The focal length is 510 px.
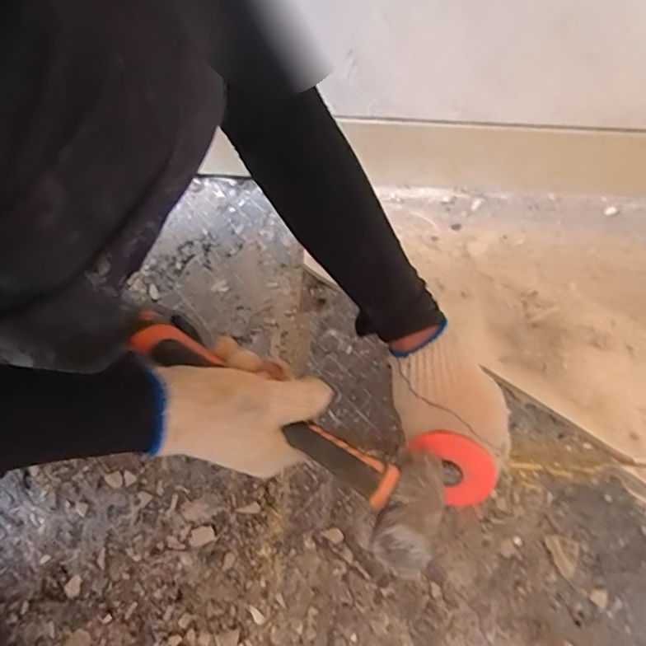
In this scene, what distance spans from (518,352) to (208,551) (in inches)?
15.30

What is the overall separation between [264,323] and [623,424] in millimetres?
410

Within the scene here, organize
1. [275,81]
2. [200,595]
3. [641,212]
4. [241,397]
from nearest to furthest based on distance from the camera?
[241,397] → [275,81] → [200,595] → [641,212]

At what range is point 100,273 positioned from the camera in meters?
0.320

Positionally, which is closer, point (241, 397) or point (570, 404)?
point (241, 397)

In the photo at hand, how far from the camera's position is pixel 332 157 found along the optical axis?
1.427 feet

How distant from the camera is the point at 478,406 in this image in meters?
0.423

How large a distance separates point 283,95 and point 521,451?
419 millimetres

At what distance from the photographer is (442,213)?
0.694 m

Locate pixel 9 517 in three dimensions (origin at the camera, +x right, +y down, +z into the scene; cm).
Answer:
(-30.2, 18.8, 49.2)

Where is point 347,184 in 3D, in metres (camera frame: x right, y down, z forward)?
(0.021, -0.119, 0.439)

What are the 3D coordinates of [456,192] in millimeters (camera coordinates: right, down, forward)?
(186, -181, 707)

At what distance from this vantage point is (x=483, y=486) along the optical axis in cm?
44.3

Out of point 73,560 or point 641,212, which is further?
point 641,212

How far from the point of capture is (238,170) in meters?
0.722

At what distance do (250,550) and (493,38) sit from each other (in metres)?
0.557

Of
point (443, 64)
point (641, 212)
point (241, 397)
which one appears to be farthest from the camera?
point (641, 212)

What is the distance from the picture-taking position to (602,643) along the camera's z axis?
44.8cm

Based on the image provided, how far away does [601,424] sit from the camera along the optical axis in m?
0.546

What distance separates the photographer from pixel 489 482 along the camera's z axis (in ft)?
1.446

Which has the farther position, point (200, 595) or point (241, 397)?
point (200, 595)

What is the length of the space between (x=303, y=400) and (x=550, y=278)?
40.8 centimetres

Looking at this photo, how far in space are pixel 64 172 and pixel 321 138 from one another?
23.8cm
